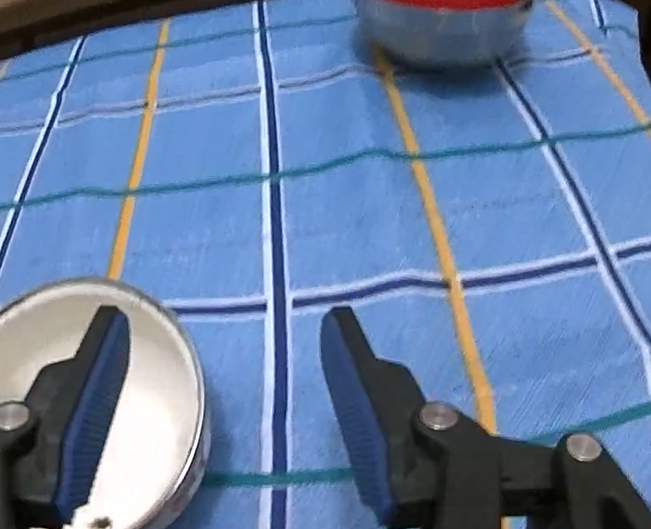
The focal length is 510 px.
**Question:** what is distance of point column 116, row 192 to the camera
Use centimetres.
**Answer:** 26.7 centimetres.

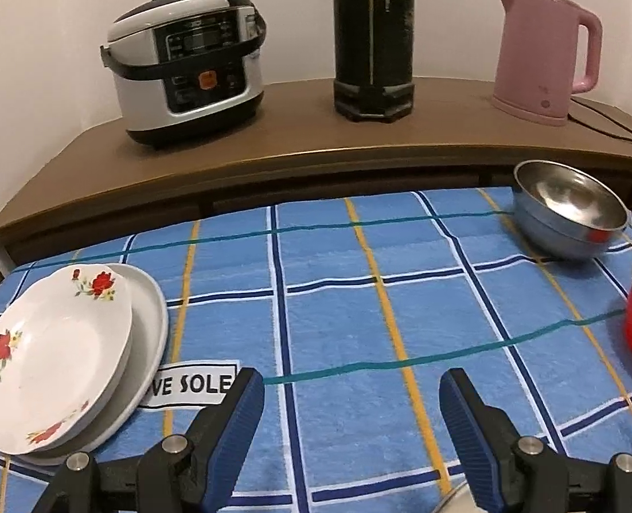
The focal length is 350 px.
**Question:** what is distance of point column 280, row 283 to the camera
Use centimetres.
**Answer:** 28.3 centimetres.

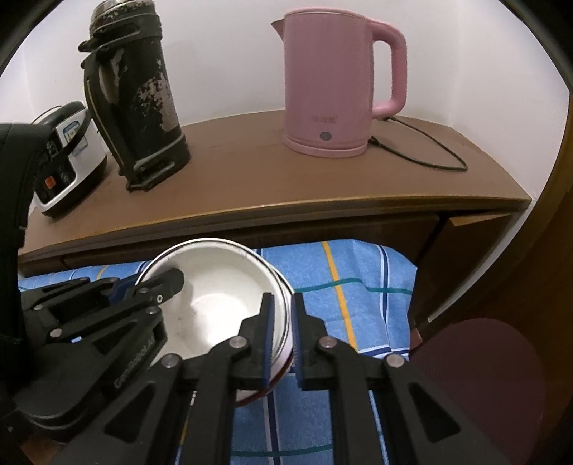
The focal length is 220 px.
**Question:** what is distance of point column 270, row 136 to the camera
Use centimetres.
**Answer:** 36.8 centimetres.

